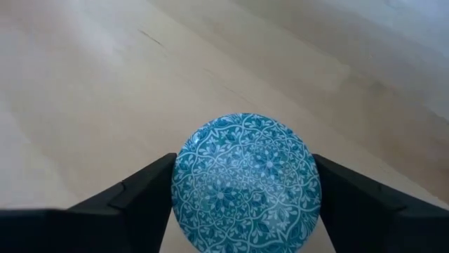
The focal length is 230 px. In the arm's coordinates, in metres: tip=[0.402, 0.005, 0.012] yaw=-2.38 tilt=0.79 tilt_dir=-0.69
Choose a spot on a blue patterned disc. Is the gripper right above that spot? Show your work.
Blue patterned disc: at (247, 189)
Spot straight below the gripper: (245, 163)
Gap right in the picture ~ 0.000 m
Gap up in the picture ~ -0.014 m
Picture right, in the arm's axes = (cos(yaw), sin(yaw)) = (cos(-2.38), sin(-2.38)) = (-0.724, -0.690)
Picture up, in the arm's axes = (-sin(yaw), cos(yaw)) = (0.690, -0.724)
Move = gap right * picture right + gap up * picture up = 0.000 * (-0.724, -0.690) + (-0.014) * (0.690, -0.724) = (-0.010, 0.010) m
Goal = tip + move = (0.402, 0.005) + (-0.010, 0.010) = (0.392, 0.015) m
Length of the move = sqrt((-0.010)**2 + 0.010**2) = 0.014 m
Lined up (within 0.02 m)? 0.014 < 0.02, so yes
